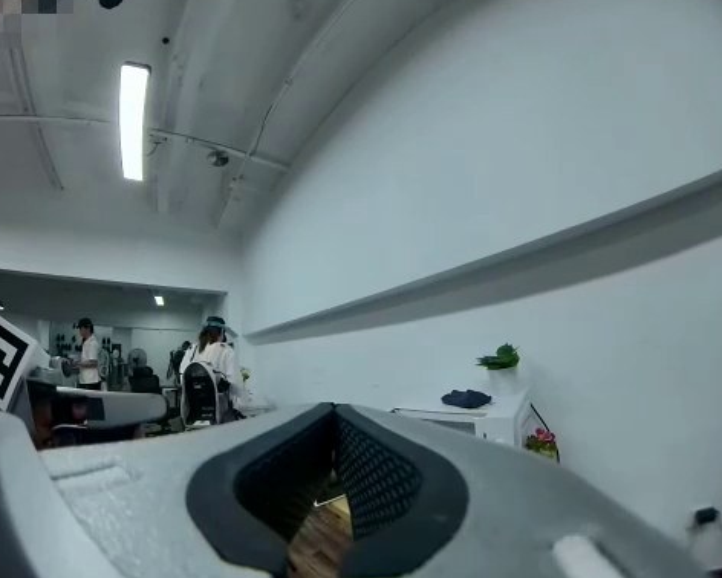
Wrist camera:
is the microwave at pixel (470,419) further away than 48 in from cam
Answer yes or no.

no

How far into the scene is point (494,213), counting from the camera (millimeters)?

755 mm

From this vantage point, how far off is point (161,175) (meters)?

1.91 m

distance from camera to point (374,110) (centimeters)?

126 cm

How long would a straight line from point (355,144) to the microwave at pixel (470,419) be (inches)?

62 in

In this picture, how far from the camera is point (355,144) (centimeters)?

137 cm

